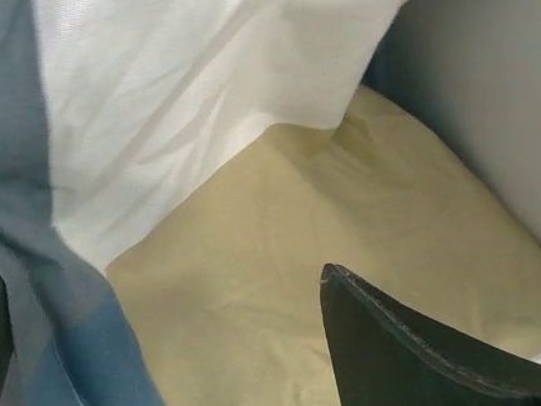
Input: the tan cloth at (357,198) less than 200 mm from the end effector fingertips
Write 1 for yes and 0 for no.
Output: 1
